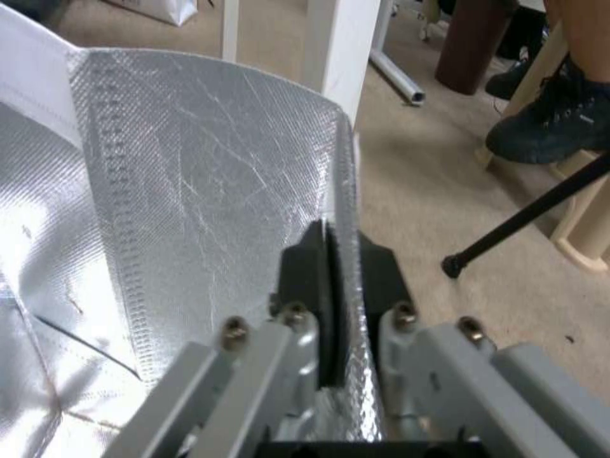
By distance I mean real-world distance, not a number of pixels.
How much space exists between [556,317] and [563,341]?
40 mm

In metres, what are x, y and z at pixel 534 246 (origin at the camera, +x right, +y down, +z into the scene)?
(0.456, 0.021, 0.612)

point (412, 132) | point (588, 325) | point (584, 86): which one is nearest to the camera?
point (588, 325)

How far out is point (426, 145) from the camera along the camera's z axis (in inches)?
31.77

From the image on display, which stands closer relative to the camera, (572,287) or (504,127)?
(572,287)

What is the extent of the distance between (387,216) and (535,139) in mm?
369

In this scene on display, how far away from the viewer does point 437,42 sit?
1708 mm

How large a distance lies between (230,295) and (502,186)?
0.779 m

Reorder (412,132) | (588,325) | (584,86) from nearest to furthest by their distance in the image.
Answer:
(588,325), (584,86), (412,132)

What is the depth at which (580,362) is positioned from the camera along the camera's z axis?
0.441 m

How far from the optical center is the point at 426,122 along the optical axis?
91.7cm

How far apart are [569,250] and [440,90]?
2.284ft

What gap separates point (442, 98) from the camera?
110.2 centimetres

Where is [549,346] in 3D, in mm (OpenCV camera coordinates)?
(357, 126, 449)

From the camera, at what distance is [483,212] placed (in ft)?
2.128

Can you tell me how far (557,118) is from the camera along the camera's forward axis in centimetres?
63.5

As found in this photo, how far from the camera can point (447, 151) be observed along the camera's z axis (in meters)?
0.814

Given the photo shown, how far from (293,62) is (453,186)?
64.2 cm

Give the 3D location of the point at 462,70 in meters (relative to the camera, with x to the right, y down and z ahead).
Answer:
(0.631, -0.490, 1.240)

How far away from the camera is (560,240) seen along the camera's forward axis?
0.636m

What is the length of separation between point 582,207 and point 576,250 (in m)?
0.068

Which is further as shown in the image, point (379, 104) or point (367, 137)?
point (379, 104)
